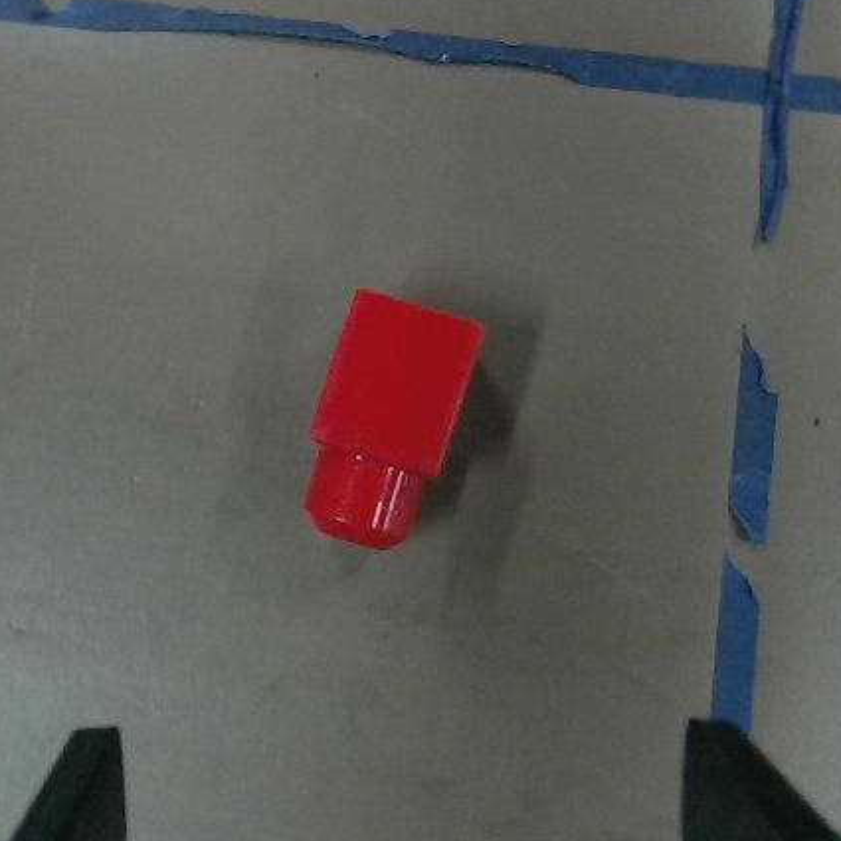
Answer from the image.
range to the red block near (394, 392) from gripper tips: 79 millimetres
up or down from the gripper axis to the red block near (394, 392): up
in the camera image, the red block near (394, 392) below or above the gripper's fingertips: above
